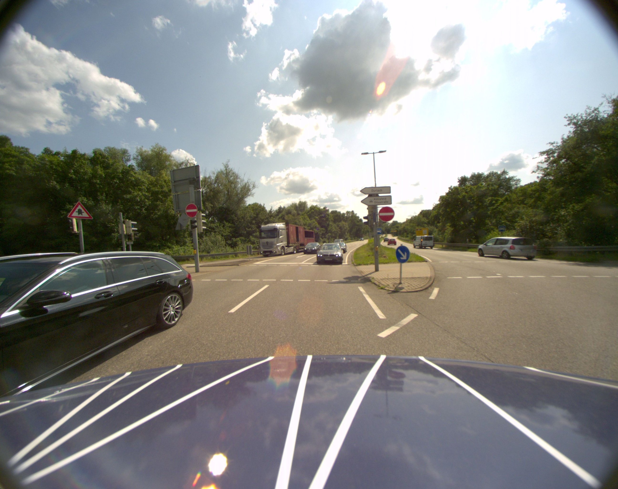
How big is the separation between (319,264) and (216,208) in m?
31.4

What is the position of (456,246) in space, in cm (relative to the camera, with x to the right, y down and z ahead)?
(2080, -7, 3088)

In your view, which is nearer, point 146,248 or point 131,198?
point 131,198

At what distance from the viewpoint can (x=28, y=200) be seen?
18588 mm

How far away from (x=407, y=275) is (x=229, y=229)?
37.3 m

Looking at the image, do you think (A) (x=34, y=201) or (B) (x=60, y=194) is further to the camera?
(A) (x=34, y=201)

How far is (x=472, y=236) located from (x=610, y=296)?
97.8ft

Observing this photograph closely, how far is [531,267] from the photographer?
38.0 feet

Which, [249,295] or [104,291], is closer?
[104,291]

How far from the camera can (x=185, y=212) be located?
11522mm

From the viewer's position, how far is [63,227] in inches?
811

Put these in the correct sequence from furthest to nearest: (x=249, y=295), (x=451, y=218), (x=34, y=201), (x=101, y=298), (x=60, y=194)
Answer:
1. (x=451, y=218)
2. (x=34, y=201)
3. (x=60, y=194)
4. (x=249, y=295)
5. (x=101, y=298)

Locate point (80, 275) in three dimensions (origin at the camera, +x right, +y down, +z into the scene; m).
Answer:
(-2.84, 0.36, 2.68)

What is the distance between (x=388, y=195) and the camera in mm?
10587

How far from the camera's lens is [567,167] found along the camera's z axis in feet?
51.6

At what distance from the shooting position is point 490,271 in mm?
10379

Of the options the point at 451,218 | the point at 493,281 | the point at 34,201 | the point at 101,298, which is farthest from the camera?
the point at 451,218

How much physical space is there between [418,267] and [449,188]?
86.4ft

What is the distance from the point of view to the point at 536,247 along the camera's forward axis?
44.4ft

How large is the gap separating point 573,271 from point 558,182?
9.01 meters

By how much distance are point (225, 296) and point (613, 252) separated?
2440cm

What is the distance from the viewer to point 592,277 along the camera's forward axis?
27.5ft

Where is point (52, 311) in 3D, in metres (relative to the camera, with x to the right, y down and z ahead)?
(-2.66, 0.66, 2.24)
